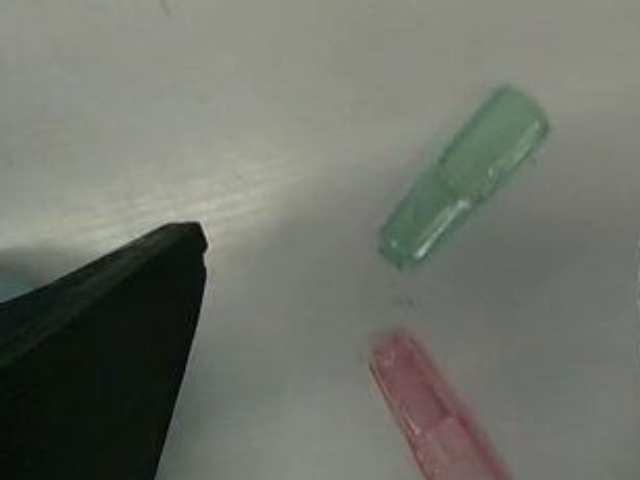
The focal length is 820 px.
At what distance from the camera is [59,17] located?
321 mm

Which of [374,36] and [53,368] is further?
[374,36]

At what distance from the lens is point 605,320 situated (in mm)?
328

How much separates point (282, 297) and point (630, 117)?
0.525 feet

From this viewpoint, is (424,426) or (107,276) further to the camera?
(424,426)

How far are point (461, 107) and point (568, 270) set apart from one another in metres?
0.08

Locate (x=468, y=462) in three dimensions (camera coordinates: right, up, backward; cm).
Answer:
(5.8, -8.5, -32.0)

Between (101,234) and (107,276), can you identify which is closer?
(107,276)

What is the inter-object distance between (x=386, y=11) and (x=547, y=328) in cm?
14.4

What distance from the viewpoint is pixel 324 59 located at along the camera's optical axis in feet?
1.06

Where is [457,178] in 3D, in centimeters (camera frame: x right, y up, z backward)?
(5.5, 2.5, -32.3)

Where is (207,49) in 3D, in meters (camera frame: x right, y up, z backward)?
(-0.043, 0.074, -0.322)

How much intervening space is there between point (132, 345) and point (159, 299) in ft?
0.04

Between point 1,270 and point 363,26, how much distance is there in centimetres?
16.4

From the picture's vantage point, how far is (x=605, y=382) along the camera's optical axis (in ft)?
1.08

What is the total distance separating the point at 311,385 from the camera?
327mm

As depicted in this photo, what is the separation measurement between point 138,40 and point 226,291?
102 millimetres

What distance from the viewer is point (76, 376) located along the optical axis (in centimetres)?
10.8

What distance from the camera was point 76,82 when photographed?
32.2cm

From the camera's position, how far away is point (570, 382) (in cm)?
32.9

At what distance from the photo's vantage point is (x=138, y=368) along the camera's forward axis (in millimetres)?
128
